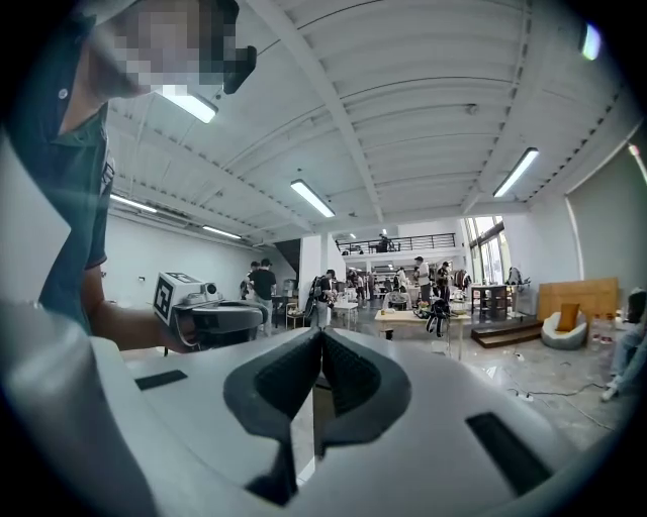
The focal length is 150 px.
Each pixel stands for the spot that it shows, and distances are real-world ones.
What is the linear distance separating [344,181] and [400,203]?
1402 millimetres

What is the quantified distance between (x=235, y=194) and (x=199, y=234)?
2.416m

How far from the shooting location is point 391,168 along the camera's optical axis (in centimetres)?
190.9

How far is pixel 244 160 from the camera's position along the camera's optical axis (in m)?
1.743

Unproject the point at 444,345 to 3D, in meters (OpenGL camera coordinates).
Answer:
(1.976, -1.550, -1.897)

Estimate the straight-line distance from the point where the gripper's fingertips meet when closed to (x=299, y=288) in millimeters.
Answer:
4415

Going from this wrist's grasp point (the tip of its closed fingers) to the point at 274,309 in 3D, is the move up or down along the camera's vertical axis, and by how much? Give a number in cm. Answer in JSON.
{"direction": "down", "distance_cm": 151.6}

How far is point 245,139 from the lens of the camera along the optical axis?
1414 mm

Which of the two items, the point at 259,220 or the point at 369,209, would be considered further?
the point at 259,220

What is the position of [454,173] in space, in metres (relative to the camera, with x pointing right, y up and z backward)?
(1.995, 1.249, -1.752)

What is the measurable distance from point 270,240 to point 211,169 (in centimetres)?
309.0

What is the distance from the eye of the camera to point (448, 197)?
243.7cm

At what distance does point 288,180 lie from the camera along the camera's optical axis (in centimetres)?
226.6

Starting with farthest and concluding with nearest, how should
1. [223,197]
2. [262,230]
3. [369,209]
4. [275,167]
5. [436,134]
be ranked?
[262,230] → [369,209] → [223,197] → [275,167] → [436,134]

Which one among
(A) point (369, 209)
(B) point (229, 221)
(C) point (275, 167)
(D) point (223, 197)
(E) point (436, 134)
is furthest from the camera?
(B) point (229, 221)

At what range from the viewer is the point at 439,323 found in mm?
1639

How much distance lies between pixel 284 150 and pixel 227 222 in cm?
292.3

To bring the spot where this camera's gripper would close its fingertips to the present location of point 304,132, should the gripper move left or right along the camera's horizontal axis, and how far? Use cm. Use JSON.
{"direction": "left", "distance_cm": 22.9}

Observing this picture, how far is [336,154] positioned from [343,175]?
1.400 ft

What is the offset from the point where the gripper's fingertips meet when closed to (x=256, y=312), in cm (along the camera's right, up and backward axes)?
(-7.8, -1.9, -6.0)

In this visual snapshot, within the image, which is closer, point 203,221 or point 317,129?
point 317,129

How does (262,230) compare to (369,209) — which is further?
(262,230)

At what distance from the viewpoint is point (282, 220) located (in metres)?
3.894

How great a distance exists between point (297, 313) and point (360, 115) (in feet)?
13.678

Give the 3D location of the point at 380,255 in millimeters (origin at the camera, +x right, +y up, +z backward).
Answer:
(2223, -106, -5928)

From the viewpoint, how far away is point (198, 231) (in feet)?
12.217

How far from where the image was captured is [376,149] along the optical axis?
5.284 ft
